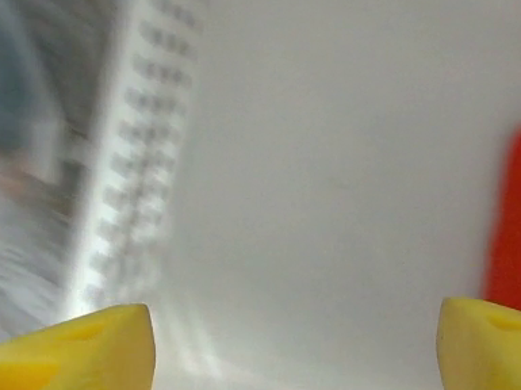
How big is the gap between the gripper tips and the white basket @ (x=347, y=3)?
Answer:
21.8 centimeters
